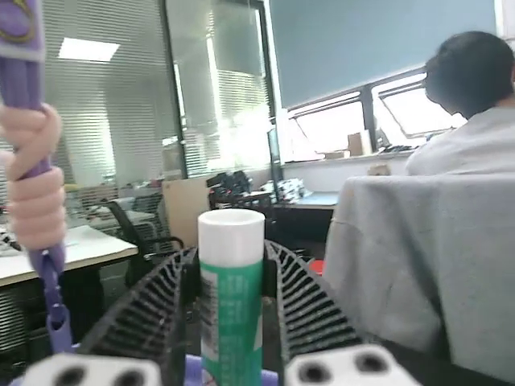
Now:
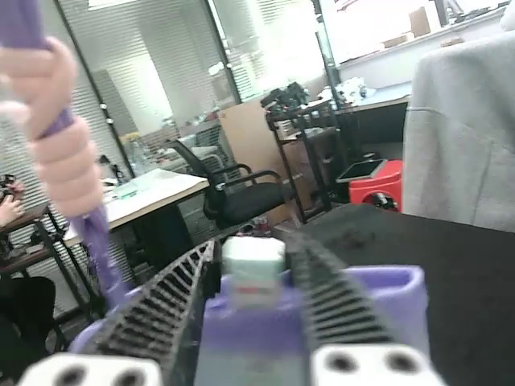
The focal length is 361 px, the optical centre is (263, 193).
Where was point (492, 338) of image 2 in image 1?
out of view
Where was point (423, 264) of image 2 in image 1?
hidden
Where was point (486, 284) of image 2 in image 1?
out of view
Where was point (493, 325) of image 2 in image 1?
out of view
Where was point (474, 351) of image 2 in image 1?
out of view
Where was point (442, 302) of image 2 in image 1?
out of view
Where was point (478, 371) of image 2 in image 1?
out of view
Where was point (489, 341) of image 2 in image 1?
out of view
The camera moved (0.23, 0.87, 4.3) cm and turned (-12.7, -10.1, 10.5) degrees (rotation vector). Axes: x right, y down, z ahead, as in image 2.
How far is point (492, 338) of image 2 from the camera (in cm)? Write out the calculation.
In image 1: out of view, so can't triangulate
Depth by eye ~ 30.5 cm
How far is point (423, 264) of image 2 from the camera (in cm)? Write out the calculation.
In image 1: hidden, so can't triangulate
Depth by eye ~ 42.2 cm
